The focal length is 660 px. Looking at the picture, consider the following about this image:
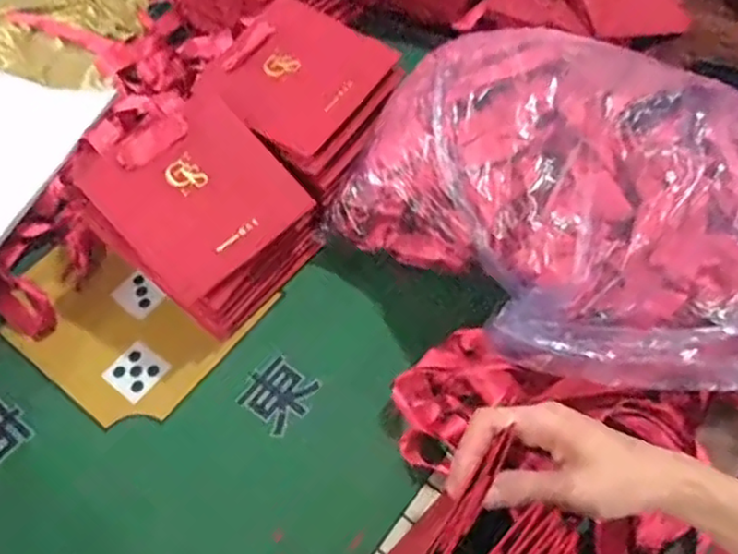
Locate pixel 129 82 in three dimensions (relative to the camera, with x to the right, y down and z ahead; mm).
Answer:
(-270, -219, 741)

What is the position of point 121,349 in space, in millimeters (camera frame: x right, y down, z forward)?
(-220, 64, 583)

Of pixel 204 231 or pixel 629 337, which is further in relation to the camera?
pixel 204 231

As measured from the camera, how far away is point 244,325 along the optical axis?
57.8cm

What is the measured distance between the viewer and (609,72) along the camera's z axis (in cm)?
53.1

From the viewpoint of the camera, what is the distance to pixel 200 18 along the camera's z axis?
74.7 centimetres

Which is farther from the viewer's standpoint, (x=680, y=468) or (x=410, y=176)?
(x=410, y=176)

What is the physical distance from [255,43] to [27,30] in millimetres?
387

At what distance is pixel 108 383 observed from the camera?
0.569 m

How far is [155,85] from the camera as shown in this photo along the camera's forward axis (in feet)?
2.292

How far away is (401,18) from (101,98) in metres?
0.371

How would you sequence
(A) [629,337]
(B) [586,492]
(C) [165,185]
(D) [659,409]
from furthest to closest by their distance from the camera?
(C) [165,185]
(D) [659,409]
(A) [629,337]
(B) [586,492]

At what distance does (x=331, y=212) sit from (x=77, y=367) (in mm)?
260

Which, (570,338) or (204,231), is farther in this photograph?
(204,231)

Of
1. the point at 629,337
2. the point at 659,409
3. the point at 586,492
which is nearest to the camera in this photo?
the point at 586,492

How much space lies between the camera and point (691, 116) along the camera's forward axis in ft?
1.462

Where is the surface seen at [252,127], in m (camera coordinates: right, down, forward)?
(-0.101, -0.130, 0.572)

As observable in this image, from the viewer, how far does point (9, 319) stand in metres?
0.591

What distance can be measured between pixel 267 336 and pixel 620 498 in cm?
34.4

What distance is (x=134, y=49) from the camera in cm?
75.8

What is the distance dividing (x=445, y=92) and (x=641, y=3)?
15.79 inches

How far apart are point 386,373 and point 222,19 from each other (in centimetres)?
42.8

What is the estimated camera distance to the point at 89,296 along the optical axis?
610 millimetres
